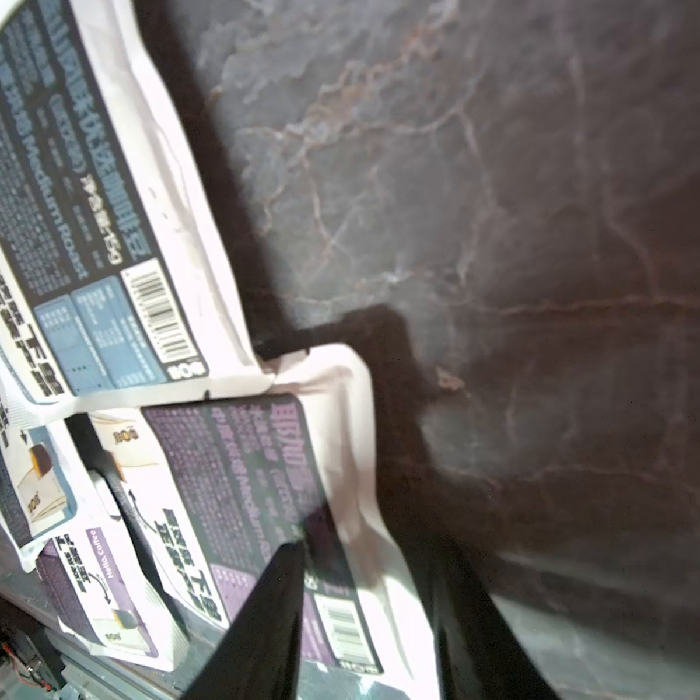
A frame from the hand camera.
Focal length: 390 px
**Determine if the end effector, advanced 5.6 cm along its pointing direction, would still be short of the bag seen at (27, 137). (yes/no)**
No.

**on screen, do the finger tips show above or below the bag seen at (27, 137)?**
Below.

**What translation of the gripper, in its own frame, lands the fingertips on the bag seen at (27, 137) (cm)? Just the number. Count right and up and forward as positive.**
-7.6, 8.7, 3.4

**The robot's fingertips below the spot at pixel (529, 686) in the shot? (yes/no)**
No.

